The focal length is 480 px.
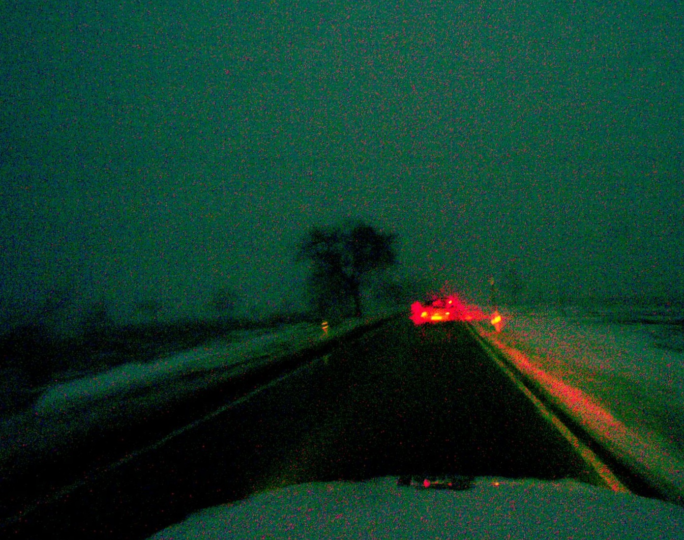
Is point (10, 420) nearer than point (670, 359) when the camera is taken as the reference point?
Yes

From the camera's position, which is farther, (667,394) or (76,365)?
(76,365)

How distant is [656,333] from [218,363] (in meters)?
14.7

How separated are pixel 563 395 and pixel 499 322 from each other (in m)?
11.5

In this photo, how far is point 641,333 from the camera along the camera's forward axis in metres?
15.7

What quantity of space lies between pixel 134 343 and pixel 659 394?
79.3 ft

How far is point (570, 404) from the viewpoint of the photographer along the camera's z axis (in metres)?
6.45

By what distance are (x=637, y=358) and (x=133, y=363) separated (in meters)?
14.9

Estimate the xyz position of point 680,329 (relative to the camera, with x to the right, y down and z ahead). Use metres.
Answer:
(12.82, 2.21, 15.88)

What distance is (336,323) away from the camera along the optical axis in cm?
1895

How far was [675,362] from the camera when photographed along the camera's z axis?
955 cm

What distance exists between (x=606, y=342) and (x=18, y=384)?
16.1m

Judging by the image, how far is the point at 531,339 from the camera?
15502 mm

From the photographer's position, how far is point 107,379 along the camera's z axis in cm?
1308

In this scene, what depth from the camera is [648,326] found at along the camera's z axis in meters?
17.7

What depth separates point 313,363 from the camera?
11827mm

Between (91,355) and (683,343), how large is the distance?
21.2m

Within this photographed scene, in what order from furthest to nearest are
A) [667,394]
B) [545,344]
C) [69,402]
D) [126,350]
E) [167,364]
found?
[126,350] > [167,364] > [545,344] > [69,402] > [667,394]

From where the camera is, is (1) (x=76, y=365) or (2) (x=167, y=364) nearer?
(2) (x=167, y=364)

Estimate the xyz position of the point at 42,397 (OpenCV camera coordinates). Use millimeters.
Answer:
(-5626, 2487, 10418)

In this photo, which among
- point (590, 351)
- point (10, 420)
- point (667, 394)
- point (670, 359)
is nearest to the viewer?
point (667, 394)

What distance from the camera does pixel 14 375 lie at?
49.9ft

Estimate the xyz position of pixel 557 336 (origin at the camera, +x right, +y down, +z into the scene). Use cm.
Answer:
(802, 241, 1632)
